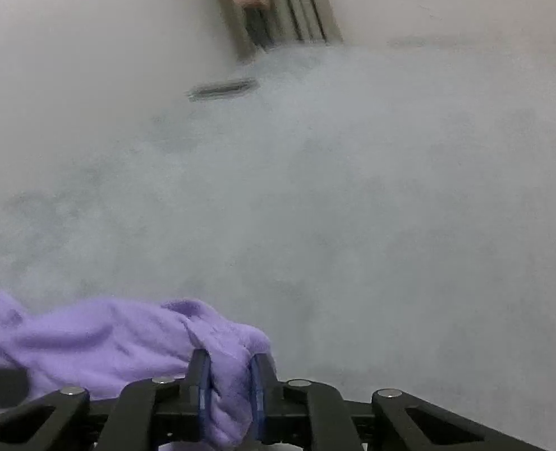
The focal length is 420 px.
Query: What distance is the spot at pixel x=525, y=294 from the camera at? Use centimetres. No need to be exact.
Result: Depth: 19cm.
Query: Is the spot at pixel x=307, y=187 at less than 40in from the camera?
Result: yes
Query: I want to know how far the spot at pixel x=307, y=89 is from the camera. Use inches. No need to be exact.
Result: Depth: 30in.
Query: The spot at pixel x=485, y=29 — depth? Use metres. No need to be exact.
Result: 1.92m or so.
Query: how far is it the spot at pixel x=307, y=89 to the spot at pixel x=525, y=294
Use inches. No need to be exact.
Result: My estimate is 26in.
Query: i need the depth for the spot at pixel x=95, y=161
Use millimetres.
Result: 644mm, roughly.
